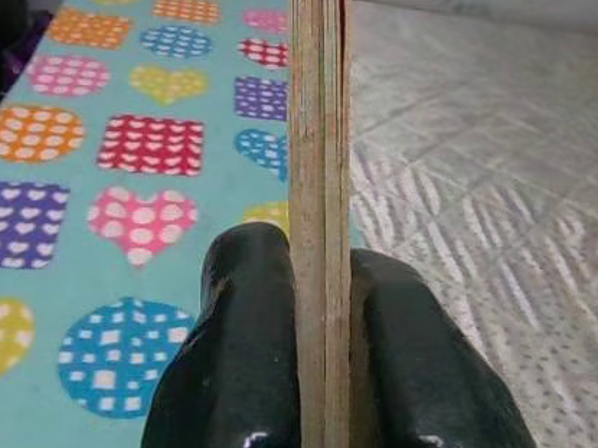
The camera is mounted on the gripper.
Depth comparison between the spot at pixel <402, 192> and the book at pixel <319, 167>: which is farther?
The spot at pixel <402, 192>.

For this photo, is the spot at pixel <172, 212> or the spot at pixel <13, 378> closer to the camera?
The spot at pixel <13, 378>.

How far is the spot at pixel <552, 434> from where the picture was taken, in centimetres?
53.3 cm.

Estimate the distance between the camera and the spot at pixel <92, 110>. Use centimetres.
82.0 cm.

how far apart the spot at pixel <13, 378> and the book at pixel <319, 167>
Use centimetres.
47.6 cm.

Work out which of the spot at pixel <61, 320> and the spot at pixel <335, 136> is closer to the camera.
The spot at pixel <335, 136>.

